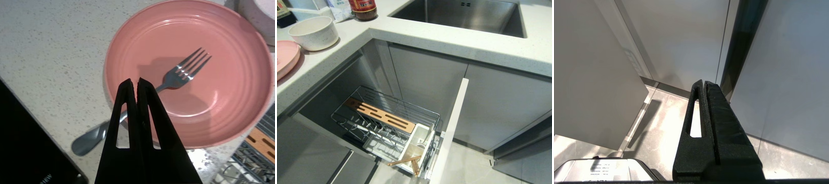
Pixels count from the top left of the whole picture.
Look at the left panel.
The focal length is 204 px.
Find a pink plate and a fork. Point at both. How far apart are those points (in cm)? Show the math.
Pink plate: at (231, 106), depth ≈ 24.7 cm
Fork: at (184, 71), depth ≈ 27.0 cm
Difference in the image plane ≈ 6.8 cm
Depth difference = 27.0 - 24.7 = 2.3 cm
Straight-line distance = √(difference in the image plane² + depth difference²) = √(6.8² + 2.3²) = 7.2 cm
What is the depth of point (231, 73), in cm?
25.9
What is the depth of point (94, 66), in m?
0.30
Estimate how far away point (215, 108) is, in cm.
25.1
